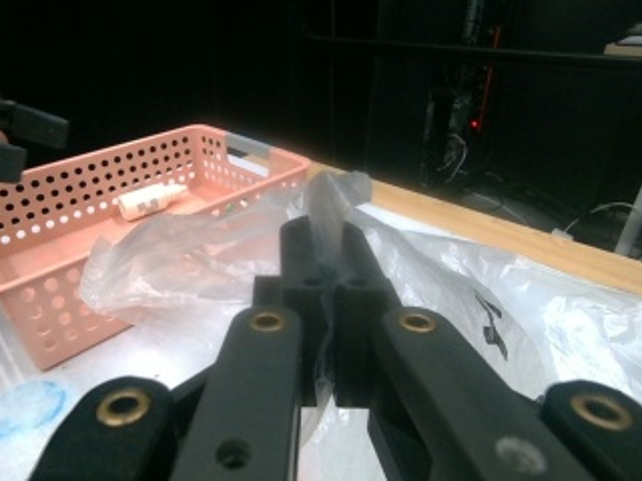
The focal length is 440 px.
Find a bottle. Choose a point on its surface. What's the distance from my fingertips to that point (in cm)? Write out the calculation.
Where the fingertips would meet: at (316, 265), depth ≈ 11.2 cm
Bottle: at (145, 201), depth ≈ 50.1 cm
Forward = object depth − fingertip depth = 50.1 − 11.2 = 38.9 cm
Right of the fingertips ≈ -16.6 cm
Down from the fingertips ≈ -5.1 cm
Total distance = √(forward² + right² + down²) = √(38.9² + (-16.6)² + (-5.1)²) = 42.6 cm
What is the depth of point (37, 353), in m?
0.304
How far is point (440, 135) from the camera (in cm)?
186.3
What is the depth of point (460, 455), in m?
0.049
